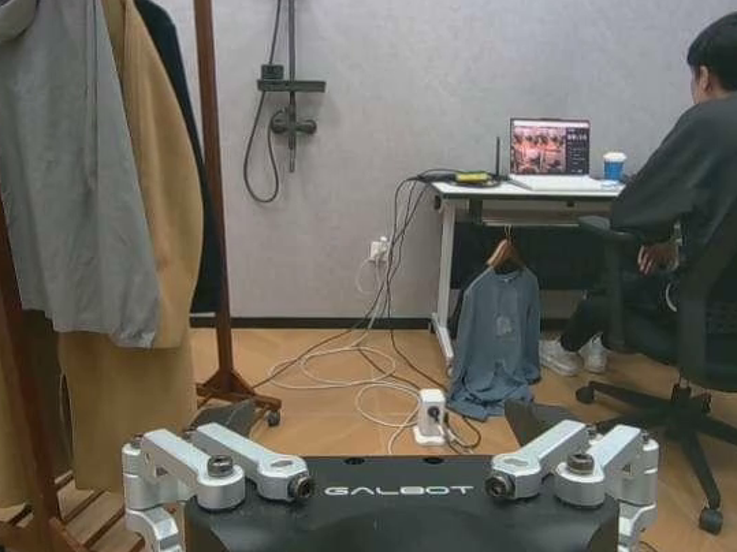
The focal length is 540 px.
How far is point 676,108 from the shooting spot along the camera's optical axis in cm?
234.3

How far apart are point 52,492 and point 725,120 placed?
170.6 cm

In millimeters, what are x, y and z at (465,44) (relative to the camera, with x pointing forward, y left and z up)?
(2235, -400, 955)

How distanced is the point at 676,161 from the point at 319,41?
1.46 meters

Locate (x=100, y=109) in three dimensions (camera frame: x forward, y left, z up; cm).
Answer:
(88.0, 44.4, 27.6)

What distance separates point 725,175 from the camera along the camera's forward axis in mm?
1262

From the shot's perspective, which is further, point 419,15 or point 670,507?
point 419,15

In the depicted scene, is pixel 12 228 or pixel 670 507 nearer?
pixel 12 228

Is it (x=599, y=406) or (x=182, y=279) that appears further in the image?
(x=599, y=406)

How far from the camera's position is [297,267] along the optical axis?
246.6 centimetres

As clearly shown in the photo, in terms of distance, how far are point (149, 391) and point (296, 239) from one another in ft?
4.73

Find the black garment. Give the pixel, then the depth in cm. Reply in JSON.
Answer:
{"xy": [171, 45], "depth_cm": 105.9}

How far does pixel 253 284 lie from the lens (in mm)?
2478

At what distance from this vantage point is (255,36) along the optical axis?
2.18 metres

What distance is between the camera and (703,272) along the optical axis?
1252mm

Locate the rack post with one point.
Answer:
(208, 156)

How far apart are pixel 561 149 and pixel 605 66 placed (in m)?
0.44

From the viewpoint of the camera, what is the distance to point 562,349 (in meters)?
2.18

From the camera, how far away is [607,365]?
2.25 meters
